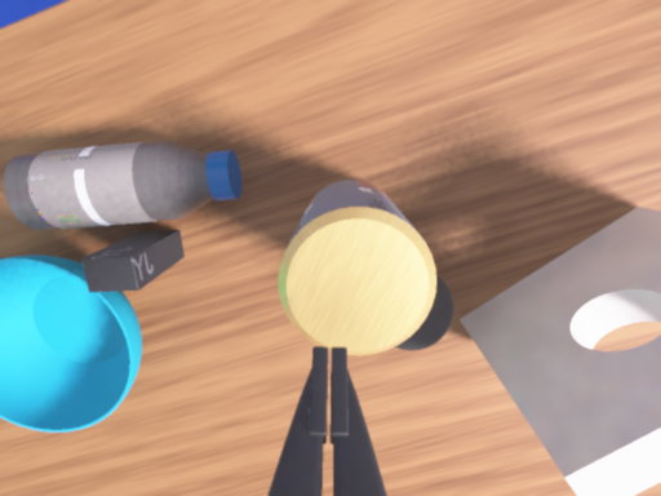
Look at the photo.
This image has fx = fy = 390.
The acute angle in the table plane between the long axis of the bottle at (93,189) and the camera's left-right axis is 5°.
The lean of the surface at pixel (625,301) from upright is 52°.
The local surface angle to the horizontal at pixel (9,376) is 64°.
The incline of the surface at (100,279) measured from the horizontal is 0°.
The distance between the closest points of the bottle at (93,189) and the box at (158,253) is 0.4 inches.
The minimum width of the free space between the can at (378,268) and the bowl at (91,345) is 4.7 inches.
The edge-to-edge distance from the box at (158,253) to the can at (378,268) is 3.5 inches.
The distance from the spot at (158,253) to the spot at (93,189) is 2.0 inches.
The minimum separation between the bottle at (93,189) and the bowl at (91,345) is 0.6 inches.
